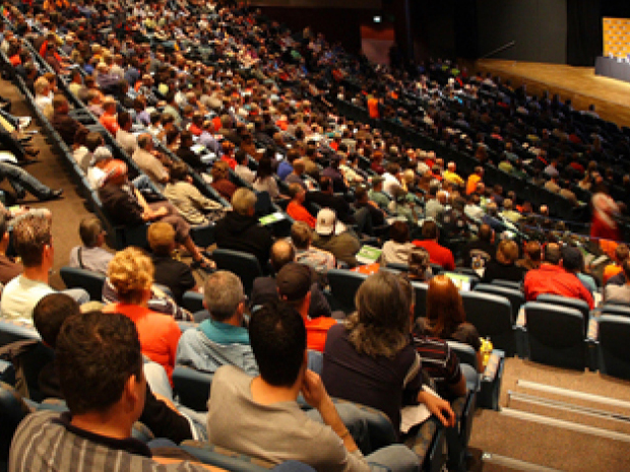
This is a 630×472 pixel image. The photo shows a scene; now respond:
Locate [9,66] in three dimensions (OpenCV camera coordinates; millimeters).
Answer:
(-3870, -2175, 11205)

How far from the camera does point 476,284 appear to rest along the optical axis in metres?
5.71

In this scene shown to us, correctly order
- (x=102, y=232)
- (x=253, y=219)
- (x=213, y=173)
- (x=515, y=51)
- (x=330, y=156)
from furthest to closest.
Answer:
(x=515, y=51) > (x=330, y=156) > (x=213, y=173) > (x=253, y=219) > (x=102, y=232)

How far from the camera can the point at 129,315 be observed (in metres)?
3.58

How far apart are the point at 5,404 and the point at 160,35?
15.3 meters

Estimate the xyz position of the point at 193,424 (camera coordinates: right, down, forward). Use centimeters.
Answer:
(-40, 62, 291)

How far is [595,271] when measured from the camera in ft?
25.1

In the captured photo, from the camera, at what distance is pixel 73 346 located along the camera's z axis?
186cm

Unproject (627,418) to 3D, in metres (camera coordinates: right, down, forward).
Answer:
(1.65, 0.97, 4.39)

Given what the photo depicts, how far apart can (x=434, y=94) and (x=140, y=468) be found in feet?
53.0

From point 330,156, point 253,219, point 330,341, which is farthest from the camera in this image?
point 330,156

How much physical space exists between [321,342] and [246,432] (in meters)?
1.40

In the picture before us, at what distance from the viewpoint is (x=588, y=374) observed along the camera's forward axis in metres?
5.11

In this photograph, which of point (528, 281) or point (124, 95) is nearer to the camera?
point (528, 281)

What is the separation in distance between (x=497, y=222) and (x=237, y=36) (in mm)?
12983

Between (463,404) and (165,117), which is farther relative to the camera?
(165,117)

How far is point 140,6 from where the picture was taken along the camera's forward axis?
18953 mm

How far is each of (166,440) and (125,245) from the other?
4041 mm

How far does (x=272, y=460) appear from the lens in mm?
2336

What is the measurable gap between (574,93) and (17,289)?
15818mm

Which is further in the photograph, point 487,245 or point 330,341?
point 487,245

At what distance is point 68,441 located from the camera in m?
1.81

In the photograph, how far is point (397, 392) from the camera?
9.82 ft
